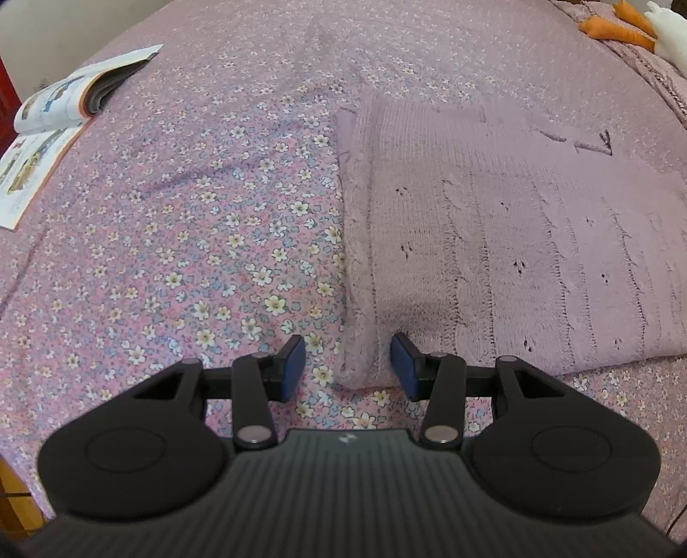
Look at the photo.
What depth does the camera see pixel column 205, row 242 at? Report lengths in centimeters. Format: JSON Answer: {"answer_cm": 19.4}
What is the distance between the camera and pixel column 603, row 205? Report lengths in centimeters. Format: JSON Answer: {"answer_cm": 22.0}
For pixel column 348, row 168 and pixel column 588, row 459, whose distance to the camera is larger? Format: JSON Answer: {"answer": "pixel column 348, row 168"}
Find the depth of pixel column 355, row 269. Report lengths in centimeters. Format: JSON Answer: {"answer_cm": 18.1}
what depth is pixel column 547, row 410 at
Report lengths in centimeters. Format: JSON Answer: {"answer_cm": 6.0}
Find the real distance, not the image one, between pixel column 588, row 459 and pixel column 603, row 205. Report lengths in centimeters. Format: JSON Answer: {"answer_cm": 27.4}
Estimate, in the real 3D scene, the distance from pixel column 205, row 242 to pixel column 348, row 168. Report lengths in centimeters. Format: JSON Answer: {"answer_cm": 11.1}
How far into the scene is pixel column 167, row 331, counting from the camera? Report lengths in centimeters. Format: JSON Answer: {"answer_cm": 16.6}
